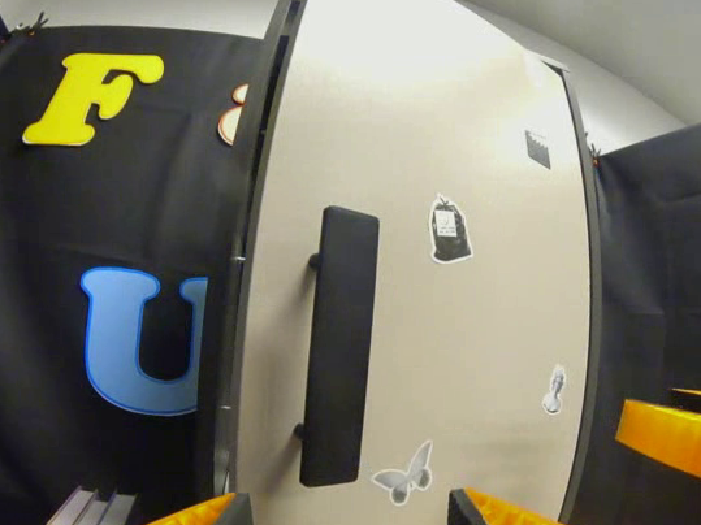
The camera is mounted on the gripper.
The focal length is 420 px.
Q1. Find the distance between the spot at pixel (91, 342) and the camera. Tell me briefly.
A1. Maybe 65.4 centimeters.

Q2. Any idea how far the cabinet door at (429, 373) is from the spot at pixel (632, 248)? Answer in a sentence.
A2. I'd say 120.6 centimeters.

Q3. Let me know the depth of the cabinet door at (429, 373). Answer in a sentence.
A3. The cabinet door at (429, 373) sits about 27.2 centimeters away.

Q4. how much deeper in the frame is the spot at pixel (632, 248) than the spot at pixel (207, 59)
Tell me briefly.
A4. Close to 19.0 centimeters.

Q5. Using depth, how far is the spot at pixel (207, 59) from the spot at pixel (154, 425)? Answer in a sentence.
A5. The distance is about 98.7 centimeters.

